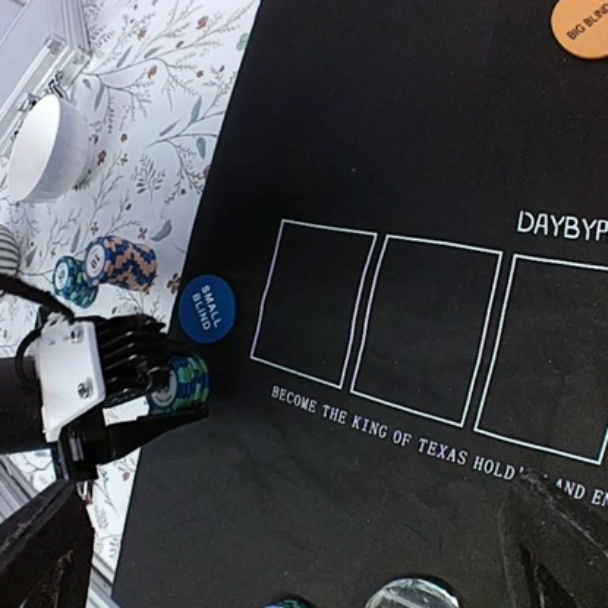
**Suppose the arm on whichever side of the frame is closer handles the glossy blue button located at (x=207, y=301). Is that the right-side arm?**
no

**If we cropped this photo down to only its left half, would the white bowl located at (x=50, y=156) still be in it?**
yes

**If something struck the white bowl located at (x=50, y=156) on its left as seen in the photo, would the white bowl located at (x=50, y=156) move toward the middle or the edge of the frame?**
the middle

